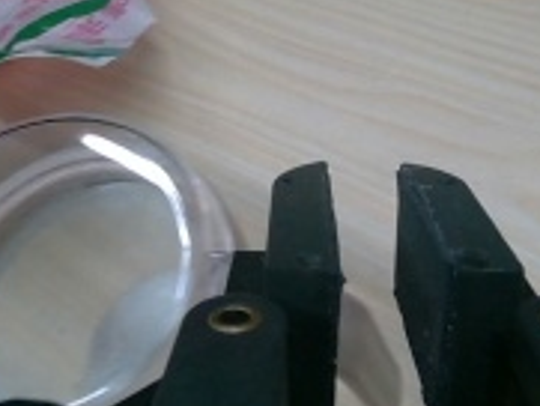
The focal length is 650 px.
What depth does the camera see the jar seen at column 46, row 267 at? (in millimetres) No need to be exact.
272 mm
What's the z-distance of the spot at pixel column 79, row 88 from the camera? (in millimetres) No need to be exact.
319 mm
From this vantage point, how far off is the spot at pixel column 440, row 153? (in millimetres) No need to be exact.
250 mm
Estimate the camera's range to the spot at pixel column 517, row 311. (in millimetres) No need to be exact.
70 mm
Which sits closer to the camera, the spot at pixel column 234, row 365 or the spot at pixel column 368, row 67, in this frame?
The spot at pixel column 234, row 365
